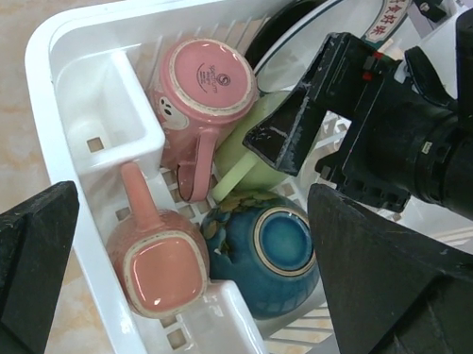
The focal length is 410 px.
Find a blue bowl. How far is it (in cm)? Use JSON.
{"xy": [254, 228], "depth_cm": 35.1}
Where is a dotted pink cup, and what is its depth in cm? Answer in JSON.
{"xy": [204, 94], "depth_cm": 33.4}
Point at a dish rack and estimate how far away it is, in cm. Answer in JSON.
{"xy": [98, 46], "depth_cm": 33.4}
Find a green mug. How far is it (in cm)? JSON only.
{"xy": [245, 174], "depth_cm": 39.7}
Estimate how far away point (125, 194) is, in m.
0.390
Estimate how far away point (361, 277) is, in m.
0.102
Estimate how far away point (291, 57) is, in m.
0.418
